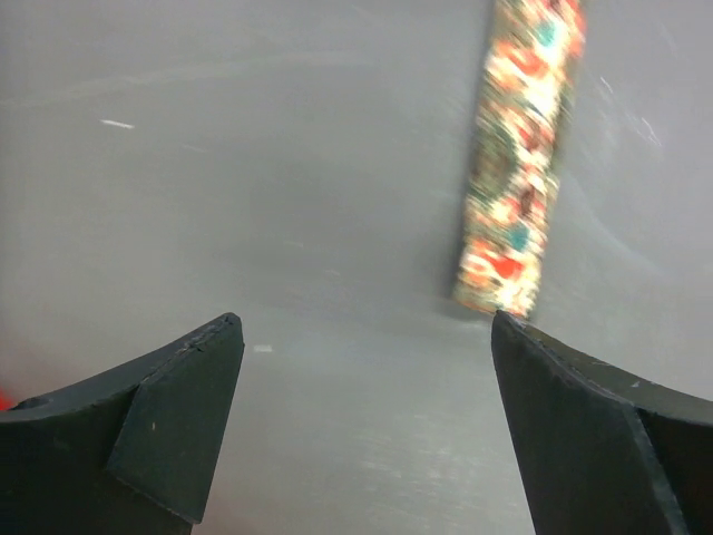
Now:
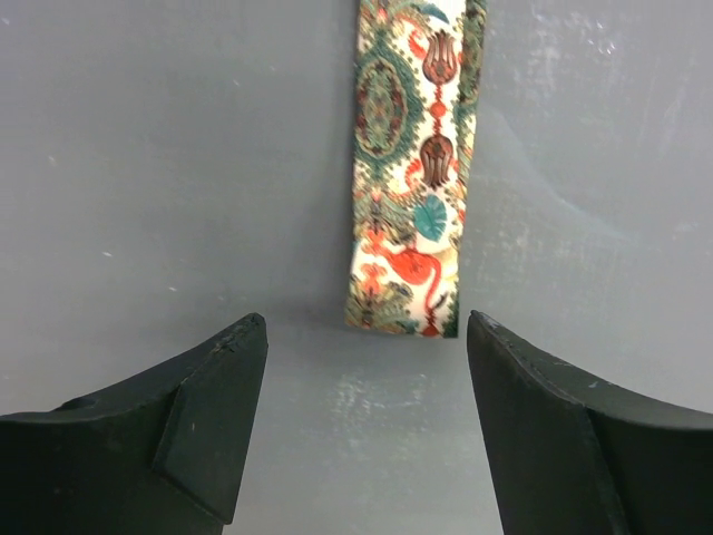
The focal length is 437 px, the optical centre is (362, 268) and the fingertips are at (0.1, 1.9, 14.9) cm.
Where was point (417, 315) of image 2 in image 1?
[503, 299]
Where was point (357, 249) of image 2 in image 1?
[464, 251]
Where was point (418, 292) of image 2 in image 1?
[506, 284]
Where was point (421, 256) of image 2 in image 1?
[510, 261]
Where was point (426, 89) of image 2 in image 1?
[523, 155]
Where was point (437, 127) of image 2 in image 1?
[528, 179]
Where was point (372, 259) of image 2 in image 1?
[475, 259]
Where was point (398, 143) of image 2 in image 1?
[500, 187]
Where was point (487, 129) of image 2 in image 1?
[565, 188]
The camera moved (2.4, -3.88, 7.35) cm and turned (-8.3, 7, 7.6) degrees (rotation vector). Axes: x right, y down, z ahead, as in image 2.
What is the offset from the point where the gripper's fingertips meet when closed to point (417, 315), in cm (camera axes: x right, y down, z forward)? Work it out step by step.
In image 1: (503, 299)
Lens distortion: small
With the camera's turn undone = (503, 299) rotated by (8.3, -7, -7.6) degrees = (445, 221)
Parallax in y = 221 - 315 = -94 px
Pixels from centre = 221 - 268 = -47 px
Depth = (focal length · move down - pixels from centre · move ahead) / parallax = (437 · (-3.88) - (-47) · 7.35) / (-94) = (-1695.56 - (-345.45)) / (-94) = -1350.11 / (-94) = 14.4 cm
Right of the camera = (x - centre x) · depth / focal length = (417 - 362) · 14.4 / 437 = 1.8 cm
Down from the camera = (y - centre y) · depth / focal length = (315 - 268) · 14.4 / 437 = 1.5 cm
From the fingertips = (right, down, depth) - fingertips = (1.8, 1.5, 14.4) - (0.1, 1.9, 14.9) = (1.7, -0.4, -0.5) cm
If I closed now, would that point be between the fingertips? yes
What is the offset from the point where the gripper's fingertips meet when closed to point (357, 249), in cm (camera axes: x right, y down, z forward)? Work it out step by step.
In image 1: (464, 251)
Lens distortion: small
With the camera's turn undone = (464, 251) rotated by (8.3, -7, -7.6) degrees = (403, 178)
Parallax in y = 178 - 249 = -71 px
Pixels from centre = 178 - 268 = -90 px
Depth = (focal length · move down - pixels from centre · move ahead) / parallax = (437 · (-3.88) - (-90) · 7.35) / (-71) = (-1695.56 - (-661.5)) / (-71) = -1034.06 / (-71) = 14.6 cm
Right of the camera = (x - centre x) · depth / focal length = (357 - 362) · 14.6 / 437 = -0.2 cm
Down from the camera = (y - centre y) · depth / focal length = (249 - 268) · 14.6 / 437 = -0.6 cm
From the fingertips = (right, down, depth) - fingertips = (-0.2, -0.6, 14.6) - (0.1, 1.9, 14.9) = (-0.3, -2.5, -0.3) cm
If I closed now, would that point be between the fingertips? no
